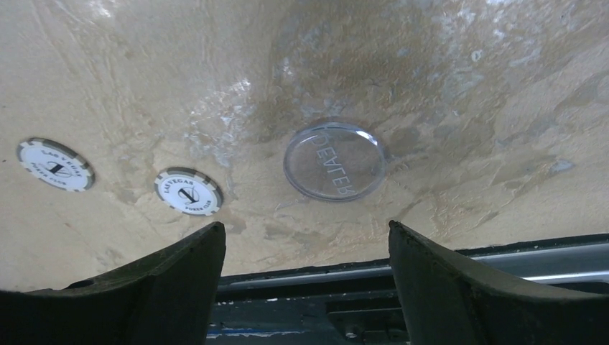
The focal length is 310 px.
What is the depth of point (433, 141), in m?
0.142
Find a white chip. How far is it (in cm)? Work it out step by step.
Position in the image: (187, 190)
Opposite edges: (156, 177), (220, 205)
Size in pixels = sqrt((220 - 156)^2 + (205 - 177)^2) = 70 px
Real size: about 3.9 cm
Distance from the camera = focal length * real size / size in pixels = 310 * 3.9 / 70 = 17.3 cm
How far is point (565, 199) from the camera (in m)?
0.159
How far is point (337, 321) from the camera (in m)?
0.282
